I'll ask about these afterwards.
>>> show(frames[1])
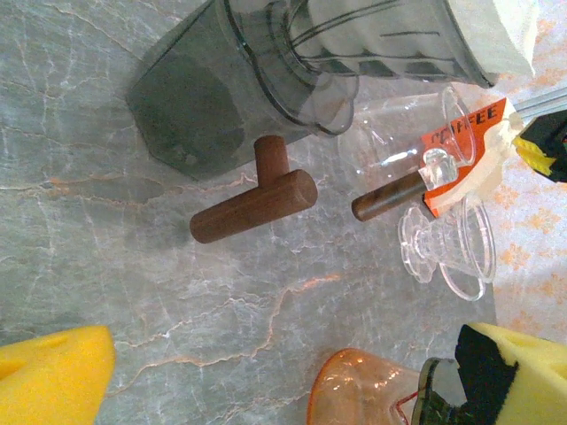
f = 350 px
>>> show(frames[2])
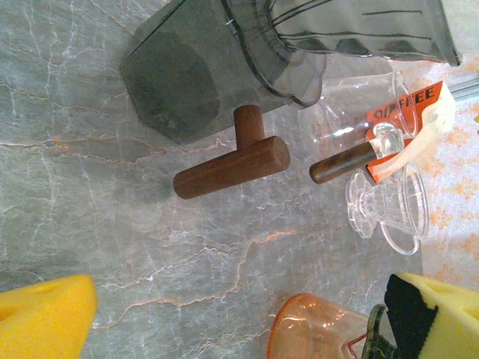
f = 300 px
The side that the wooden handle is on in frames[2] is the right.
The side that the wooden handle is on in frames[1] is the right.
